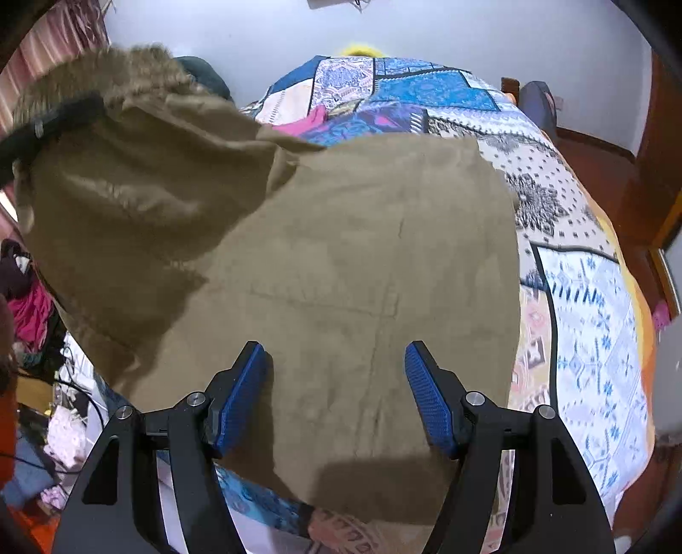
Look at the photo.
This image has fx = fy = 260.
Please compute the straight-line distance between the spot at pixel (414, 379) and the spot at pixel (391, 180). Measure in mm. Close to 153 mm.
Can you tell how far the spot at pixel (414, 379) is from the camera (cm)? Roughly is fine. It's 10 cm away.
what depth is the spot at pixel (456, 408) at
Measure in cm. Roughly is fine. Estimated at 7 cm.
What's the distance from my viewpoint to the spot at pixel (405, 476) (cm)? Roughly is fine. 9 cm.
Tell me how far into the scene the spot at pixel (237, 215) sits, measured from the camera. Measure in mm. It's 185 mm away.
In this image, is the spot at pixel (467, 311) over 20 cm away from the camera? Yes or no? No.
